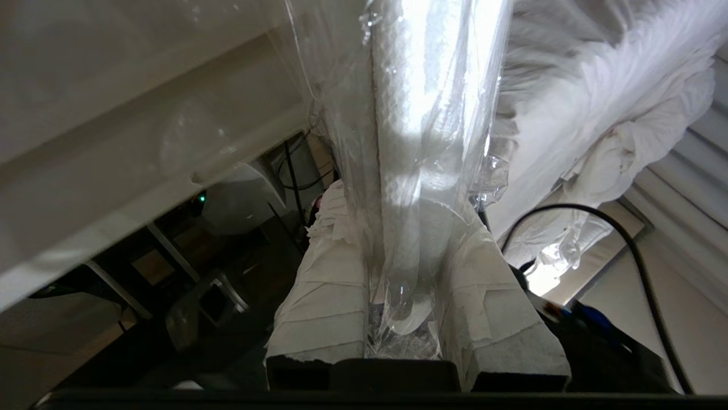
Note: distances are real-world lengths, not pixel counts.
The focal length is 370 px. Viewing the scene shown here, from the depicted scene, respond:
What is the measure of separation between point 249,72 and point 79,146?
8.5 cm

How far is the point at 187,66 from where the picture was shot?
18.5cm

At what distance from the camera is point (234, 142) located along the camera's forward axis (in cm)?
18.1

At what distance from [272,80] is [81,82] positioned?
92 millimetres

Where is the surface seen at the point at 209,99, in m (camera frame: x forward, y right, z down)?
(0.182, -0.078, -0.052)

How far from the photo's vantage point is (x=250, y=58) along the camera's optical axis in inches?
7.48

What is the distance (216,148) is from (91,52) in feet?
0.274

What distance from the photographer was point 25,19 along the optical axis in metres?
0.190

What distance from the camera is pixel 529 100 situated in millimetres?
661

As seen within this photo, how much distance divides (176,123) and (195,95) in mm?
17

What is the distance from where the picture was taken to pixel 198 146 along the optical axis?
17.7 cm

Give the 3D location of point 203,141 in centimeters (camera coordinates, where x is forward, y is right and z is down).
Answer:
(17.8, -7.9, -3.1)

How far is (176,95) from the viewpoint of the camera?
0.180 metres

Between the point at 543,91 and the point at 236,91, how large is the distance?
635mm

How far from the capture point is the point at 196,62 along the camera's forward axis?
18.6cm

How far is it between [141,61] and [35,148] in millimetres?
62

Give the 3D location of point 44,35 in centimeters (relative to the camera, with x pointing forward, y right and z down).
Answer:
(18.7, -16.5, -8.7)

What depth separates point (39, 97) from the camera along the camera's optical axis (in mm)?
174
